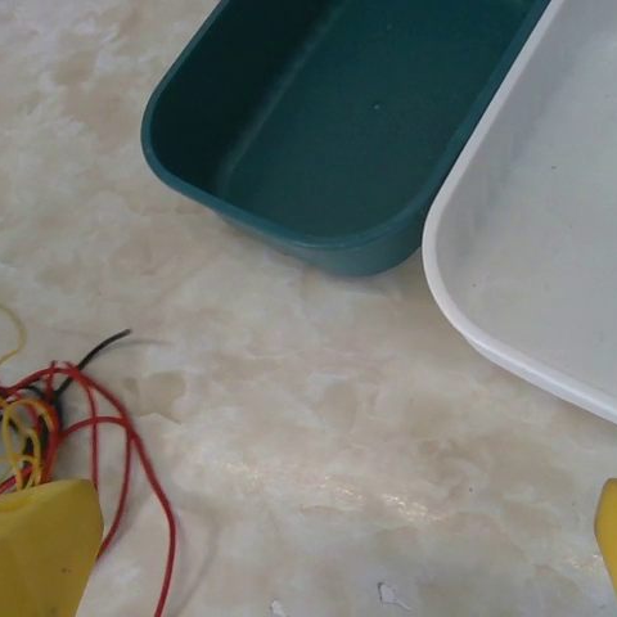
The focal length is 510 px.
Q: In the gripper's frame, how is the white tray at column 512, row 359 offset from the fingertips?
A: Right: 60 mm; down: 23 mm; forward: 90 mm.
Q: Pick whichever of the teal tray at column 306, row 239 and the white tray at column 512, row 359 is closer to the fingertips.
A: The white tray.
